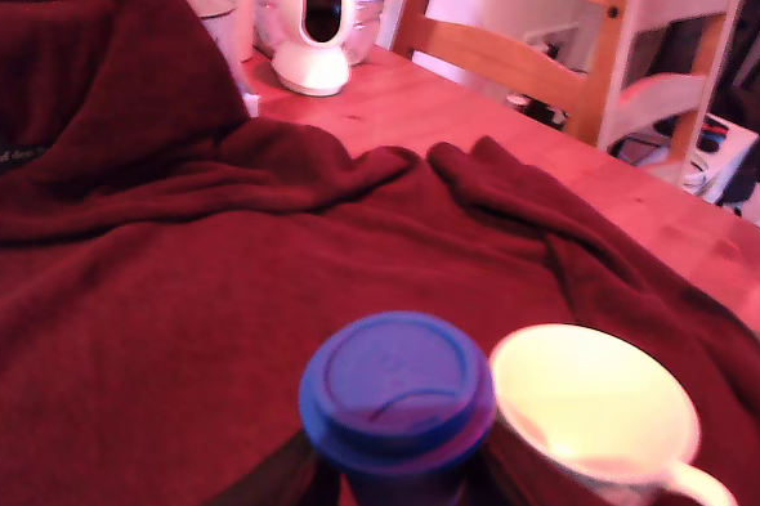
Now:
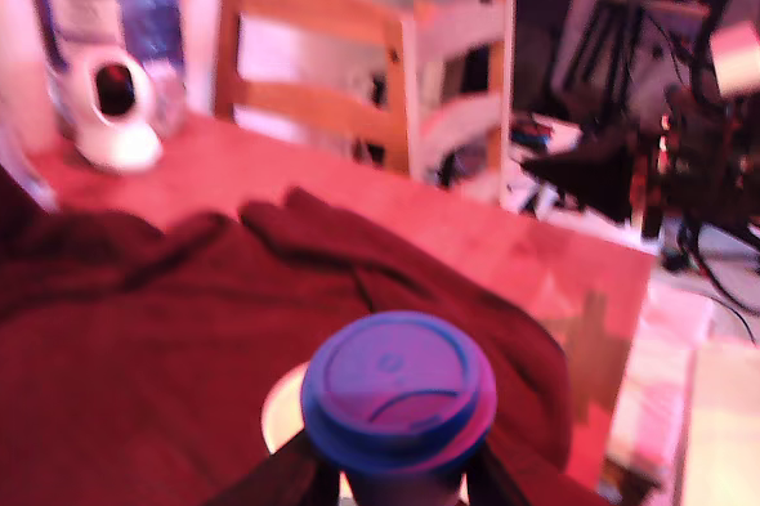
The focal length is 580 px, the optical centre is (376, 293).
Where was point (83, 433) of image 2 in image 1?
[271, 342]
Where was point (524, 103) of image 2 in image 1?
hidden
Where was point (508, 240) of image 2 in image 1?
[711, 236]
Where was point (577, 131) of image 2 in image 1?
[755, 137]
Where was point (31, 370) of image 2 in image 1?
[225, 270]
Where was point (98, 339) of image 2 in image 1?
[287, 253]
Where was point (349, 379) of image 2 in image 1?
moved
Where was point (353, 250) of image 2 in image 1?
[548, 214]
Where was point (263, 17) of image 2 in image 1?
out of view
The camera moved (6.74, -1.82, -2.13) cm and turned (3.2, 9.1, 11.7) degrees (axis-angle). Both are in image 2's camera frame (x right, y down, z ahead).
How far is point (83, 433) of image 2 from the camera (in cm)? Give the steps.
In image 1: (271, 342)
Lens distortion: small
With the camera's turn undone = (271, 342) rotated by (-3.2, -9.1, -11.7) degrees = (188, 408)
Shift in x = 188 - 83 = 105 px
Pixels from centre = 188 - 376 = -188 px
Depth = (focal length · move right - pixels from centre · move ahead) / shift = (580 · 6.74 - (-188) · (-2.13)) / 105 = (3909.2 - 400.44) / 105 = 3508.76 / 105 = 33.4 cm
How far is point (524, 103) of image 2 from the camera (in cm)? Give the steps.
In image 1: hidden, so can't triangulate
Depth by eye ≈ 254.4 cm
